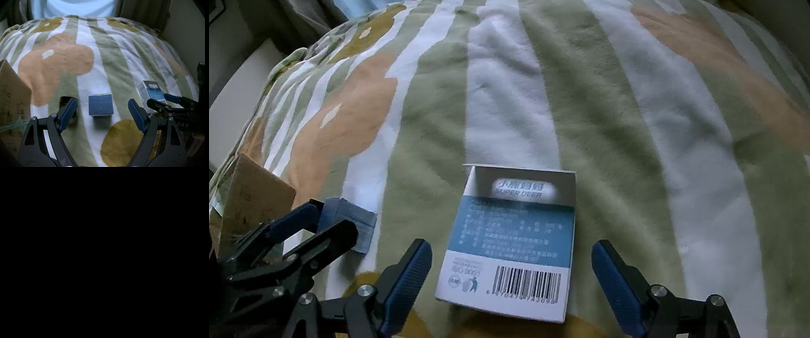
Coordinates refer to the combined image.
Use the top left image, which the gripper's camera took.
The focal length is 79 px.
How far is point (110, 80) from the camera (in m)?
0.189
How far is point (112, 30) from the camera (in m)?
0.328
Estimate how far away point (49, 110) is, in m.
0.125
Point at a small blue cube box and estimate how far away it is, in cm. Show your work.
Pixel: (101, 104)
Edge pixels: (88, 106), (112, 104)
Apparent span = √((112 − 88)² + (106 − 104)²) = 24 px
Physical span ≈ 3.9 cm
Distance = focal length × physical span ÷ apparent span = 79 × 3.9 ÷ 24 = 12.8 cm
